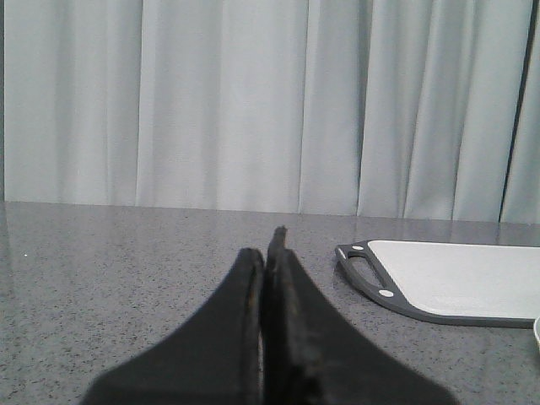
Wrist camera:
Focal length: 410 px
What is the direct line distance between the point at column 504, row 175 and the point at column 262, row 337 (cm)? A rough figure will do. 82cm
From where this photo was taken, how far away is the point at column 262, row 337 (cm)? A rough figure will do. Somewhere near 12cm.
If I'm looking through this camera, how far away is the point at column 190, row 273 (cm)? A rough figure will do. Around 49cm.
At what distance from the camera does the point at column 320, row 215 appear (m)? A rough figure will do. 0.80m from the camera.
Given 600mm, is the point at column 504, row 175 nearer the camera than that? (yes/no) no
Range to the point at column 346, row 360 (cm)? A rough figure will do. 7cm from the camera.
